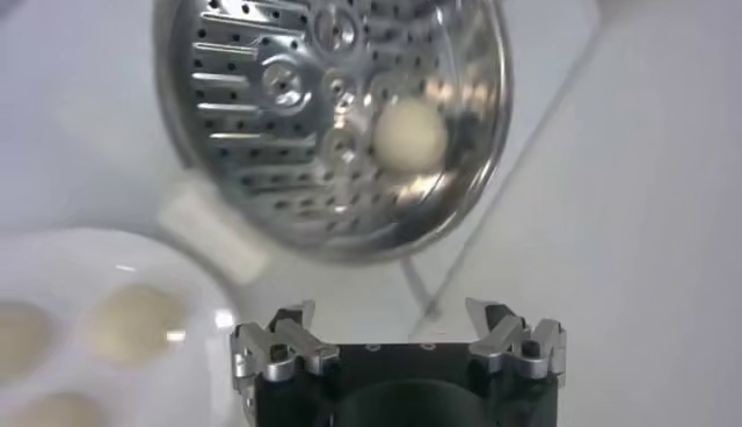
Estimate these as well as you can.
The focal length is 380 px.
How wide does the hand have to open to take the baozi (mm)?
70 mm.
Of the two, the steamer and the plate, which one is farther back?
The plate.
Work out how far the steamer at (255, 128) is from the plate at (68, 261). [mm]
245 mm.
